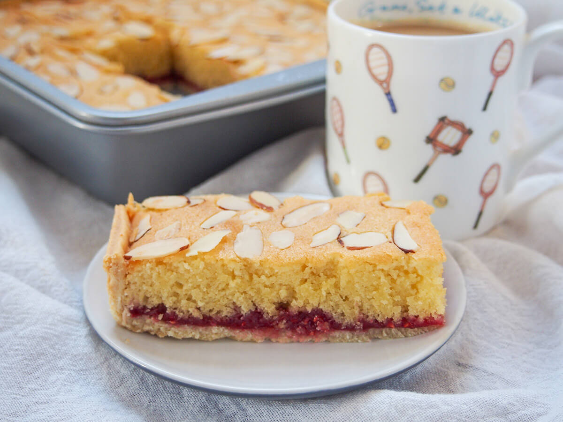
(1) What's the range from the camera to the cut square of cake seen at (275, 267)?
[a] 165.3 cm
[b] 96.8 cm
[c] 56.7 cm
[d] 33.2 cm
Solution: [d]
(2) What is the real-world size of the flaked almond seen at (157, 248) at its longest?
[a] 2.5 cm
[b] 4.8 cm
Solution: [a]
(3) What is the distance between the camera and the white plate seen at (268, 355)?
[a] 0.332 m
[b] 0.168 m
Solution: [a]
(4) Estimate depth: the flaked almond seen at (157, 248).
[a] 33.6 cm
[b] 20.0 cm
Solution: [a]
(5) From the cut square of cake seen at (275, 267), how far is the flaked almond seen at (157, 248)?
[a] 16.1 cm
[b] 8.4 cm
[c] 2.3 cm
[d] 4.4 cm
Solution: [d]
